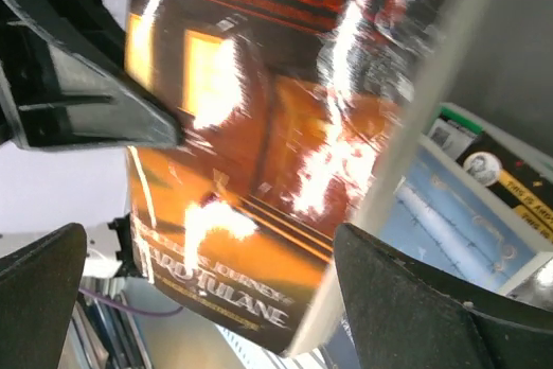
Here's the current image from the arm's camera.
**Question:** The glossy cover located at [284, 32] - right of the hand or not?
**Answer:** Yes.

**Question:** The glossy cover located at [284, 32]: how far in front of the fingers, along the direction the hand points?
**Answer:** 2.0 inches forward.

